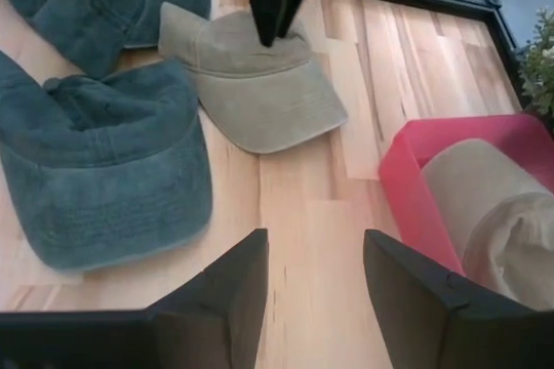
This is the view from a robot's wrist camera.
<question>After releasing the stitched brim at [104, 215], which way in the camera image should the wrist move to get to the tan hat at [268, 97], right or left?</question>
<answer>Right</answer>
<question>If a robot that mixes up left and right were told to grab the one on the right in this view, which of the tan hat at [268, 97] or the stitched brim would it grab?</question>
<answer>The stitched brim</answer>
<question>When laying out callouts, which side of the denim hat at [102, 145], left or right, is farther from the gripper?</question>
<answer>Left</answer>
